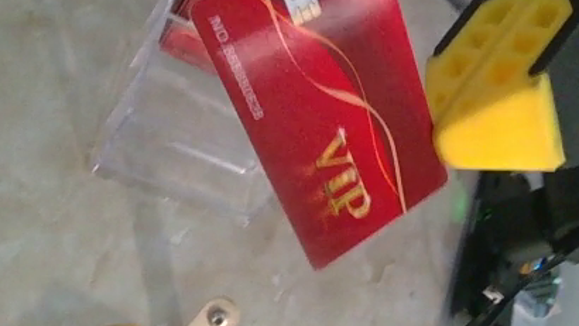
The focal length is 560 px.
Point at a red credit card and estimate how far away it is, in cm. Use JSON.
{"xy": [308, 45], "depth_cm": 14.8}
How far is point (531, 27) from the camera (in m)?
0.178
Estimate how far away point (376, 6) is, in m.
0.152
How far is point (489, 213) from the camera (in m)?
0.523
